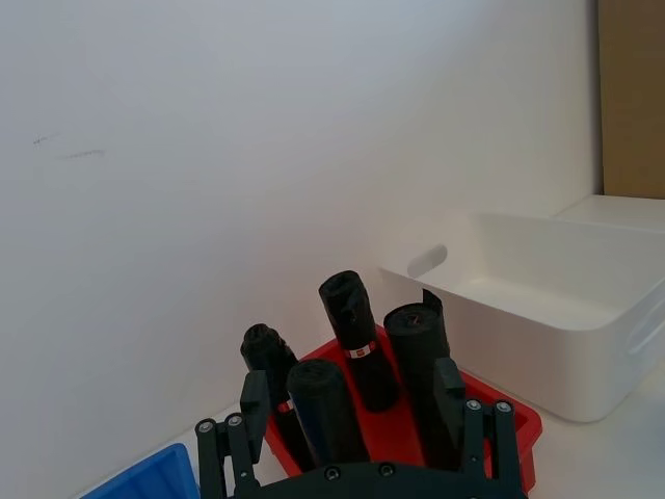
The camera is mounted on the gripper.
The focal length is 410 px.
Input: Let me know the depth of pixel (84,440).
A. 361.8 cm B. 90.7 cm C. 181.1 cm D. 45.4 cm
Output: D.
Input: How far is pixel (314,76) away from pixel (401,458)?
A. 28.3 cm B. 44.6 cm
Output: B.
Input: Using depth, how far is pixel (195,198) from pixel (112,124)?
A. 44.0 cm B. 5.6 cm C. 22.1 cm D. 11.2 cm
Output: D.
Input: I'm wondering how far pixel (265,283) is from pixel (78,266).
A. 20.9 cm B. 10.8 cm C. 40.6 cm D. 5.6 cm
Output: A.
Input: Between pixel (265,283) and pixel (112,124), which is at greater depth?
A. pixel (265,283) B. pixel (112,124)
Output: A.
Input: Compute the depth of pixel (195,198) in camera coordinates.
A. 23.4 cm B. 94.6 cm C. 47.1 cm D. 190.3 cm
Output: C.
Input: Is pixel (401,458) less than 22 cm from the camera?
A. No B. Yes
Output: A.
